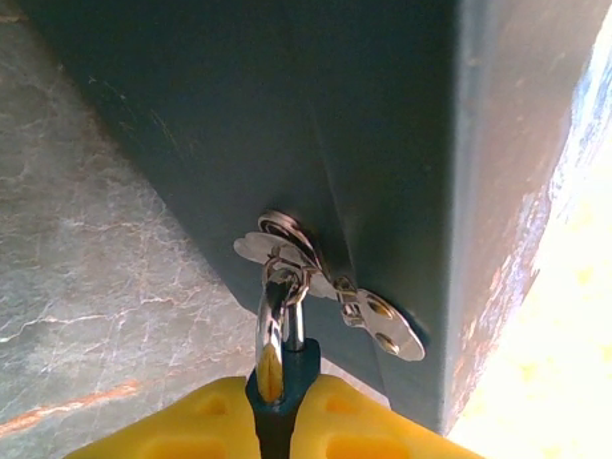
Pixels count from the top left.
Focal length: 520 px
**The surface at (125, 391) vs the silver metal hasp plates located at (381, 321): is the first one nearer the camera? (Y/N)**
N

**Where along the depth axis is the surface at (315, 405), counting from the camera?**
Around 8.1 cm

**Of the surface at (466, 443) and the surface at (28, 286), which sits deeper in the scene?**
The surface at (466, 443)

